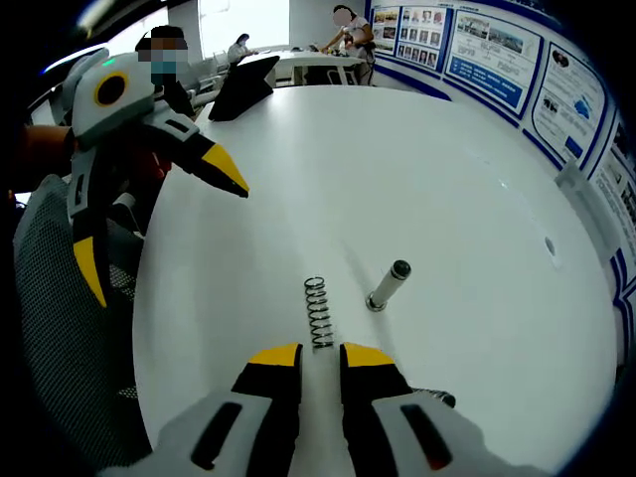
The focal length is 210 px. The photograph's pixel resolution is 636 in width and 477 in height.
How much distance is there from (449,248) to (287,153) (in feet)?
0.79

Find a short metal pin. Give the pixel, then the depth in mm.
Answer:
[387, 285], 120 mm

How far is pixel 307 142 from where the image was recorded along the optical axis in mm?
294

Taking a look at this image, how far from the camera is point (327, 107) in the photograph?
391mm

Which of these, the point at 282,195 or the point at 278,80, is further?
the point at 278,80

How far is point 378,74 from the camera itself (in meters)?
2.67

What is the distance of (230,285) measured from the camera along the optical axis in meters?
0.17

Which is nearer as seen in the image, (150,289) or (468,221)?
(150,289)

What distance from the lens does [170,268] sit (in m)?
0.17

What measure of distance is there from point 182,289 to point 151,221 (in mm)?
123

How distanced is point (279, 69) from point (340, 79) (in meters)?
2.21

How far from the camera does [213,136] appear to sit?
318mm

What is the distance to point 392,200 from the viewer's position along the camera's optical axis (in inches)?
8.97

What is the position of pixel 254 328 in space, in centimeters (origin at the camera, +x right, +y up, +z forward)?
(-5.1, -6.4, 14.6)

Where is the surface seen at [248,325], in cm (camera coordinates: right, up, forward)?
(-5.6, -6.2, 14.7)

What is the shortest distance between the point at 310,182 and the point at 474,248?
20.9cm

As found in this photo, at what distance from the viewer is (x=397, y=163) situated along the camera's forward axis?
272mm

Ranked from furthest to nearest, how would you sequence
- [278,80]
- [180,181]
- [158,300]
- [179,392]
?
[278,80], [180,181], [158,300], [179,392]
